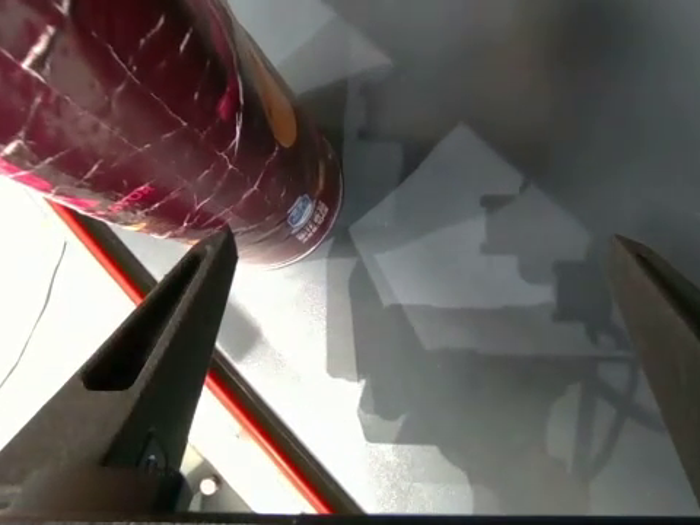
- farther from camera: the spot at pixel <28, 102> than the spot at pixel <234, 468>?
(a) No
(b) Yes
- a
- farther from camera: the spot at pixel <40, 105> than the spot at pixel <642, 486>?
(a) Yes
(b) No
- b
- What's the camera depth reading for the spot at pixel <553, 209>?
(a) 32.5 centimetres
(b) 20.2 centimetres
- b
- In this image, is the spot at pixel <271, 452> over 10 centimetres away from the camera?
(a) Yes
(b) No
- a
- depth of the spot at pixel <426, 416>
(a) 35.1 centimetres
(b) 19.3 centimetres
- b
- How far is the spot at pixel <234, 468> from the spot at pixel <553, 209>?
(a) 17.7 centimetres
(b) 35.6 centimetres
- a
